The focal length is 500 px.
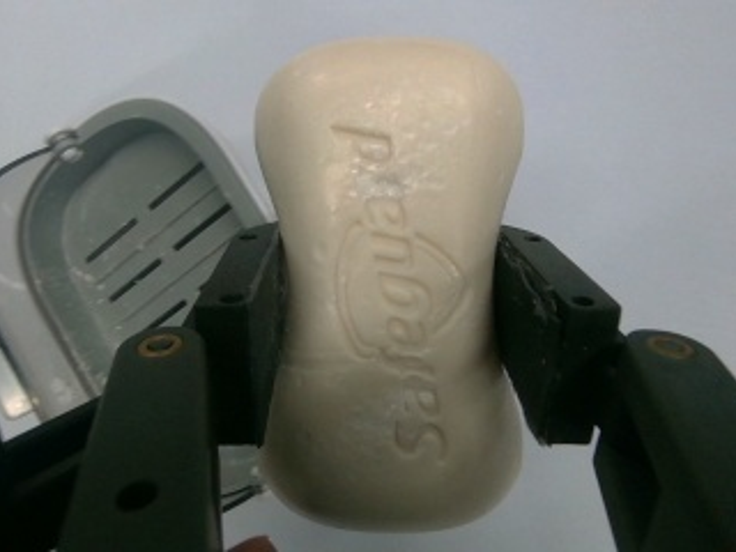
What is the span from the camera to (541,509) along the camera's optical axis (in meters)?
0.189

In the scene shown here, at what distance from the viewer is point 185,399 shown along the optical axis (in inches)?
2.48

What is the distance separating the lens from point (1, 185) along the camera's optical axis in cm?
14.4

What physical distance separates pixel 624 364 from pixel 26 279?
166 mm

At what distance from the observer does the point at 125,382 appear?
2.57 inches

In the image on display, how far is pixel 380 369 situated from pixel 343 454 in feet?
0.056

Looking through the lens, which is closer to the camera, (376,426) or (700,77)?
(376,426)

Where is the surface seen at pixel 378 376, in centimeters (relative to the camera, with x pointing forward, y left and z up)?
(9.1, -0.2, -1.8)

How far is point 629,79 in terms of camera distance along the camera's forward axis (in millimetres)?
201

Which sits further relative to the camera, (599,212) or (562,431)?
(599,212)

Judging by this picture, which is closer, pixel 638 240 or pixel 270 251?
pixel 270 251

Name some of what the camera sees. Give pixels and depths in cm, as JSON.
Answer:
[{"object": "cream soap bar", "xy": [389, 286], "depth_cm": 9.1}, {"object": "grey soap dish", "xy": [113, 247], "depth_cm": 16.4}]

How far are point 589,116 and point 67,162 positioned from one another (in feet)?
0.625

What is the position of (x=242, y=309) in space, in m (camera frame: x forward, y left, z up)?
(0.075, 0.019, -0.005)

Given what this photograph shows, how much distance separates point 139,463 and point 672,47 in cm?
23.8

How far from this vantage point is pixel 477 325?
0.314 feet

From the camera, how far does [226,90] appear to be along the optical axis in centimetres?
20.2

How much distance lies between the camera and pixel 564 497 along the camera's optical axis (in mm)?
189
